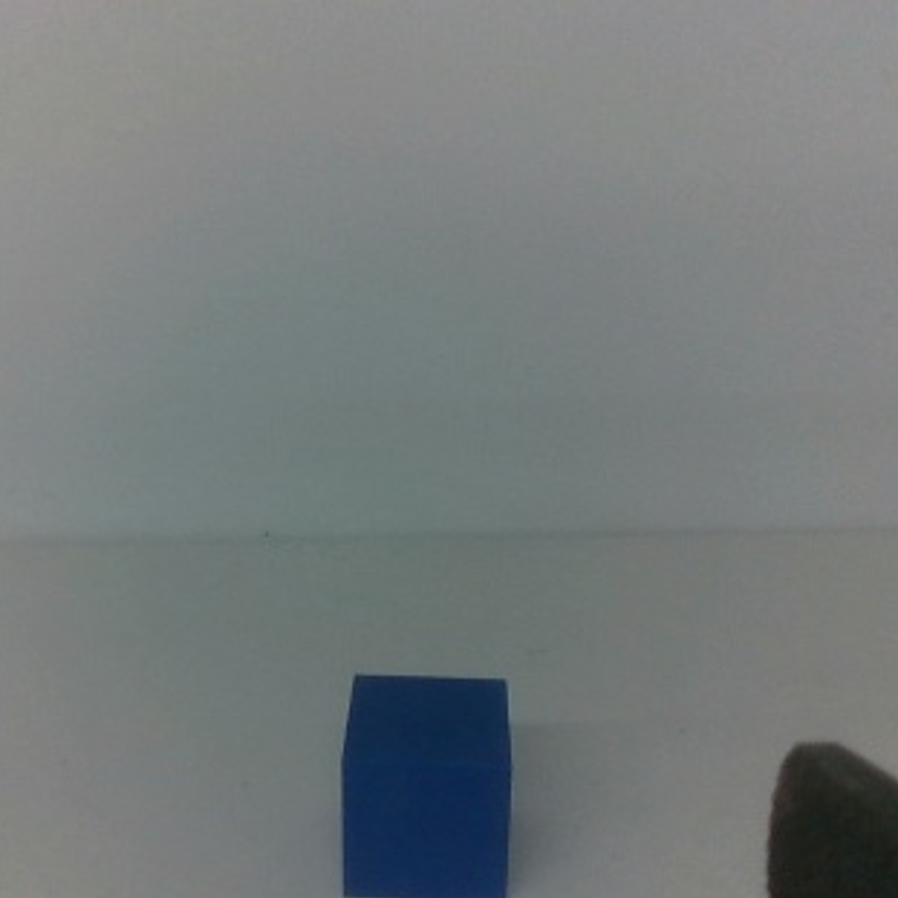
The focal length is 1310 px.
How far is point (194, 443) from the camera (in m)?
0.629
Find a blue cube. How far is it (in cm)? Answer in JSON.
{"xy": [428, 723], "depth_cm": 40.0}
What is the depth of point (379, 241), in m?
0.588
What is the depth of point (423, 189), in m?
0.579
